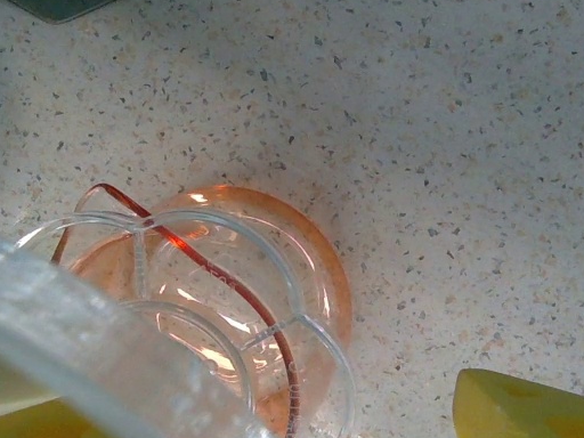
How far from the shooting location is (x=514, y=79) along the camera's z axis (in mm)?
179

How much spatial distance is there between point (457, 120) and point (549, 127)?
1.46 inches

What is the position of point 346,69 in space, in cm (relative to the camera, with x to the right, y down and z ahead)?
(2.3, -6.3, 18.7)

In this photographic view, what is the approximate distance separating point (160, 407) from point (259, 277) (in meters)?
0.109

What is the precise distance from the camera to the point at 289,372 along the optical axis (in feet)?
0.637

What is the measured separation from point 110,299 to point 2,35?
0.126 meters

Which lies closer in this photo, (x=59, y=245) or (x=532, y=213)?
(x=532, y=213)

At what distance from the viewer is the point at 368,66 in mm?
186

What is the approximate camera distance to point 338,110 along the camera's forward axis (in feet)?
0.618

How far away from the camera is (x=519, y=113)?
0.180 metres

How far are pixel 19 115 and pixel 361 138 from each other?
0.501 feet

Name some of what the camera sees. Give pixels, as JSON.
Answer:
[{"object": "orange glass jug", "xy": [284, 258]}]

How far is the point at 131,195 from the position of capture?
0.659 feet

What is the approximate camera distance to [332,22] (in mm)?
186

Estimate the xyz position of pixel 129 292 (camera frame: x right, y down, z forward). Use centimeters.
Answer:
(-7.3, 3.3, 20.1)

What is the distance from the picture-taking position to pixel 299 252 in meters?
0.191
